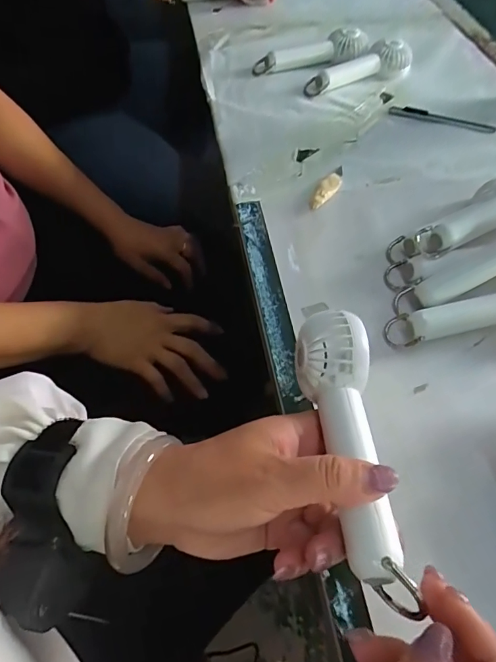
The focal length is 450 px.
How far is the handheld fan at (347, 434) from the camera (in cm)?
23.9
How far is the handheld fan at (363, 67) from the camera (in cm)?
57.7
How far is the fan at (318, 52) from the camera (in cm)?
60.2
